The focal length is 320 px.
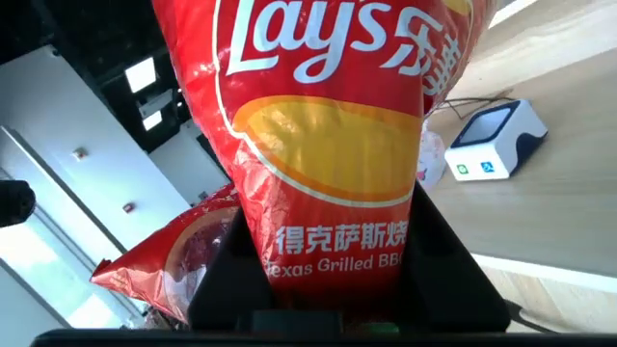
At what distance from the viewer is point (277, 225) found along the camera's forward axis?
70 millimetres

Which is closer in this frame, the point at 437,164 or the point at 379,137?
the point at 379,137

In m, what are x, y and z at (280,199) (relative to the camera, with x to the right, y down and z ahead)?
(-0.006, 0.005, 0.068)

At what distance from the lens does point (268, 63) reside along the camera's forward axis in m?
0.065

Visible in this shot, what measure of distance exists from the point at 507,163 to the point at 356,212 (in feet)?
1.528

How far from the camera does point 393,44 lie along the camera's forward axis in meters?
0.066

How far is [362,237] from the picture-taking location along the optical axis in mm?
72

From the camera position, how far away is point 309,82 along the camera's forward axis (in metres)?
0.064

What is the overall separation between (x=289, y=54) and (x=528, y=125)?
50.7cm

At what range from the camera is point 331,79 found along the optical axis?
64mm

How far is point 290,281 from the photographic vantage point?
7.3 centimetres

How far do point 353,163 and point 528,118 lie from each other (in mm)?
501

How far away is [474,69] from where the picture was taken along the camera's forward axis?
0.779 meters

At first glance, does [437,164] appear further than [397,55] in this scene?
Yes

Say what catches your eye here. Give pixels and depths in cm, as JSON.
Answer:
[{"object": "chip bag", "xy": [328, 145], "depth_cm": 6.5}]

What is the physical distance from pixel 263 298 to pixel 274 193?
0.078 ft

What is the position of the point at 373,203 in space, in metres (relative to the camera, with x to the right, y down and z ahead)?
(0.014, 0.006, 0.070)
